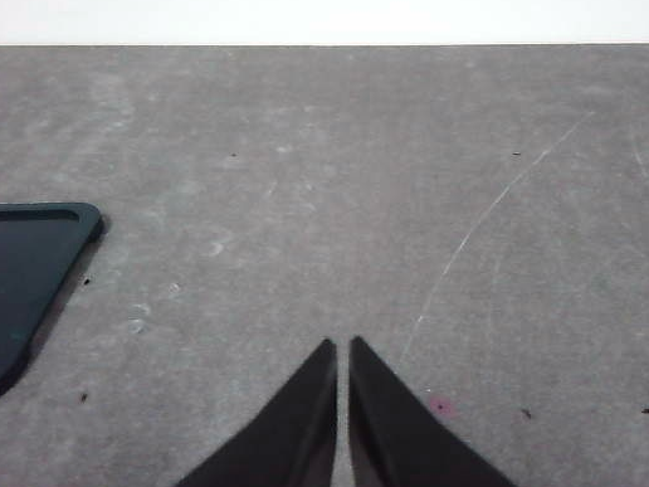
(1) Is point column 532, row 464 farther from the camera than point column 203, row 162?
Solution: No.
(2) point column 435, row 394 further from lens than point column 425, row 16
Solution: No.
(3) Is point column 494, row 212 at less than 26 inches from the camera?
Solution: Yes.
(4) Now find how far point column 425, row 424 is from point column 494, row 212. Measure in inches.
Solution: About 12.1 inches.
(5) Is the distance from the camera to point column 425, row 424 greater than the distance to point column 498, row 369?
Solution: No.
